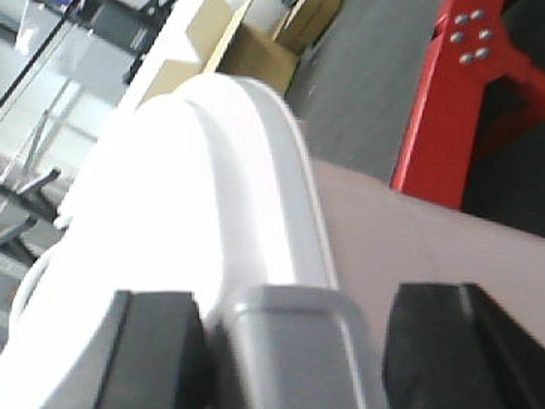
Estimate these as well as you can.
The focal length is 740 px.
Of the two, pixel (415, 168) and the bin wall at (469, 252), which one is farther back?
pixel (415, 168)
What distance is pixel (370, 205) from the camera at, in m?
about 0.283 meters
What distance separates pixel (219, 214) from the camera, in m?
about 0.169 meters
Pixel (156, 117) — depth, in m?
about 0.241 meters
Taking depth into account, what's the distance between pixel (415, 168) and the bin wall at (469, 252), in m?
about 0.579 meters
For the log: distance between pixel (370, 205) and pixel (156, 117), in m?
about 0.091 meters
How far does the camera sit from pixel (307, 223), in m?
about 0.171 meters
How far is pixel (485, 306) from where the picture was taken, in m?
about 0.103 meters
